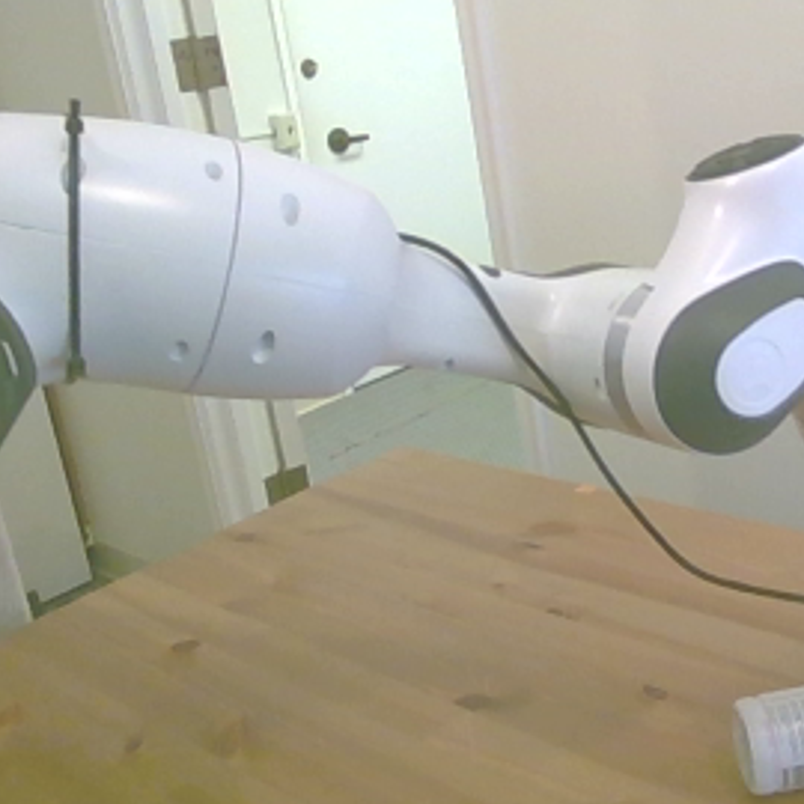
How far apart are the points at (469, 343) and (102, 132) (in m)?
0.240
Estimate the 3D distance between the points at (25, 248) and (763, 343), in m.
0.332
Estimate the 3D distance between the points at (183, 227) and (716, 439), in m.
0.275
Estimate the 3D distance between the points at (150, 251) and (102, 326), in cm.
3.4
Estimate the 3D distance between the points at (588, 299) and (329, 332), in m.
0.208
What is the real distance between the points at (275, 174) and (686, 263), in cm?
21.9
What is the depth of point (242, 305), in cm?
45.3
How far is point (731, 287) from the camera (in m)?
0.582
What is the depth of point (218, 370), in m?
0.467
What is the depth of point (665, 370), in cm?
57.3
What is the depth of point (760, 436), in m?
0.593
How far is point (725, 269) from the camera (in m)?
0.591
